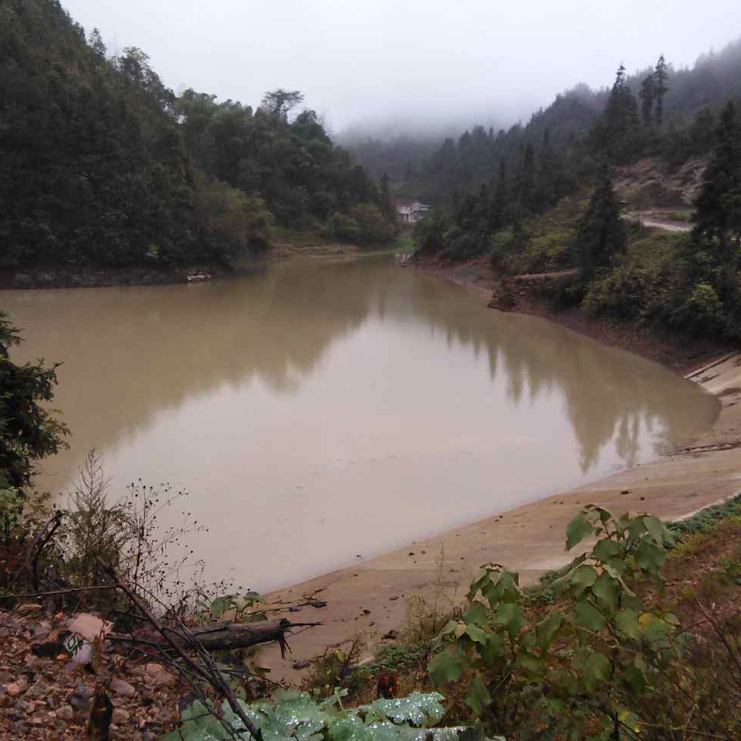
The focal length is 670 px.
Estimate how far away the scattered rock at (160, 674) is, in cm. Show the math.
Edges: (144, 675), (174, 675)
Physical span ≈ 13.6 cm
Span in pixels = 174 − 144 = 30 px
Distance from the camera = focal length × physical span ÷ span in pixels = 670 × 13.6 ÷ 30 = 303.7 cm
